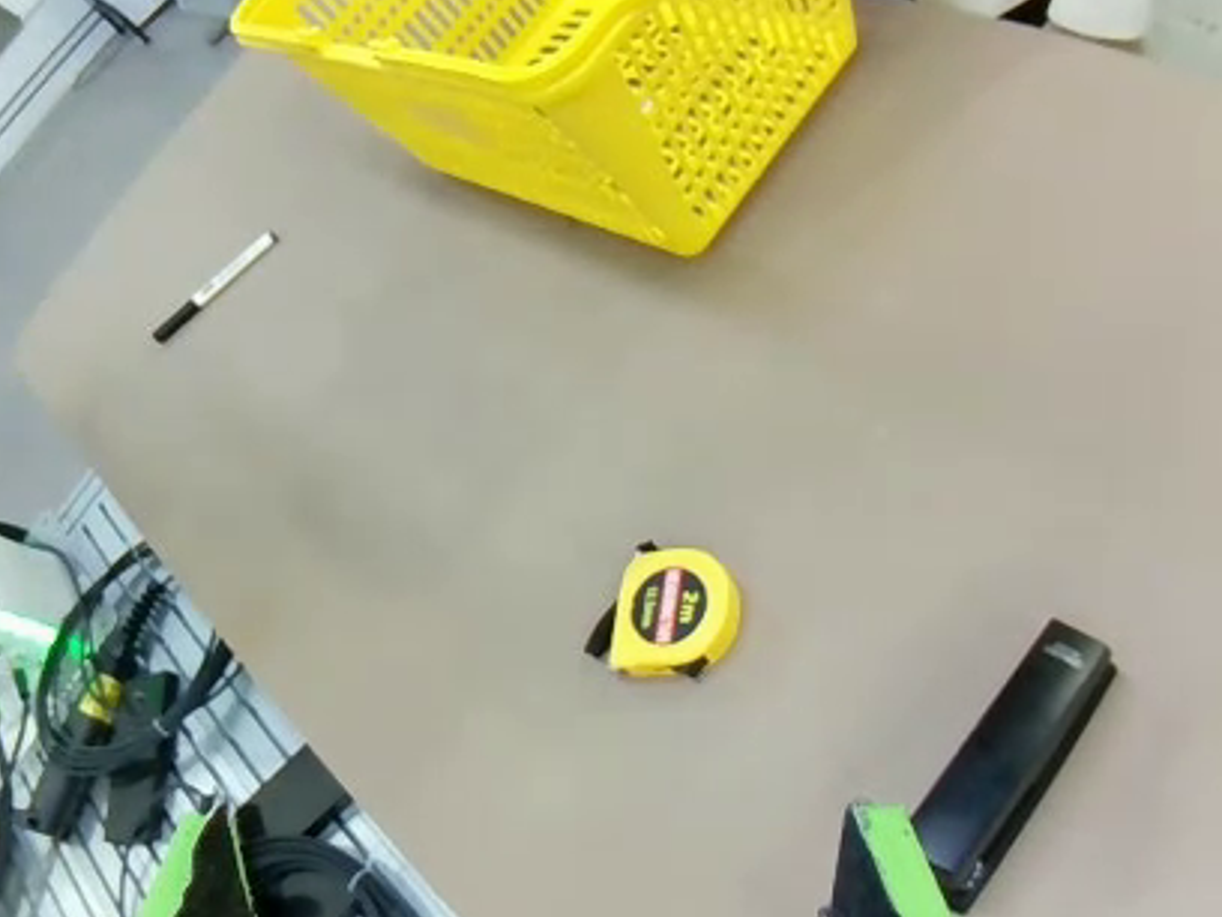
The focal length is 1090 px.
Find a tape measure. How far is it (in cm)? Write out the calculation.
Position in the image: (669, 618)
Endpoints: (642, 677), (706, 555)
Size in the image = sqrt((706 - 642)**2 + (677 - 555)**2) = 138 px
True size ~ 6.4 cm
Depth = focal length * true size / size in the image = 1090 * 6.4 / 138 = 50.6 cm
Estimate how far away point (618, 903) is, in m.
0.47
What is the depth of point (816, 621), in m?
0.48
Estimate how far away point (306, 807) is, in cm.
75.8
